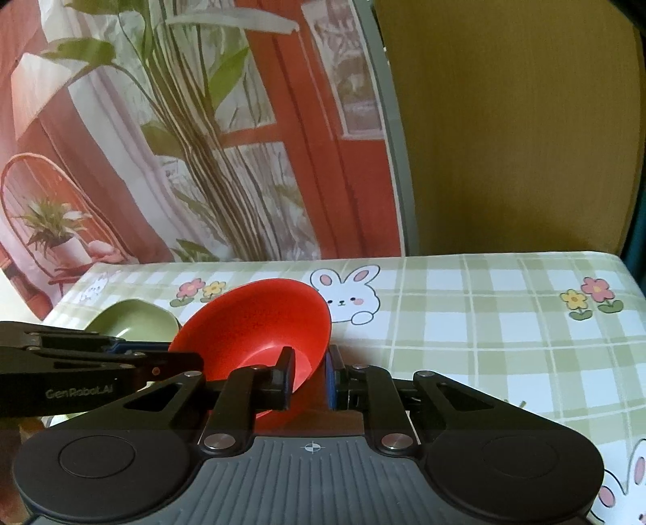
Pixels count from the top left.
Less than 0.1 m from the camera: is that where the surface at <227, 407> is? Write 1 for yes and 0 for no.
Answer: 1
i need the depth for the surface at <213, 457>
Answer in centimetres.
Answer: It's about 5.3 cm away.
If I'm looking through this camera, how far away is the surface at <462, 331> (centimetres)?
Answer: 21.9 cm.
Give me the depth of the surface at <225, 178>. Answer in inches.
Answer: Depth: 13.9 in.
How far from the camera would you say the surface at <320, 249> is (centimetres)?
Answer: About 38.4 cm.
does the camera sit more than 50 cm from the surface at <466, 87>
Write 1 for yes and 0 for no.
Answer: 0
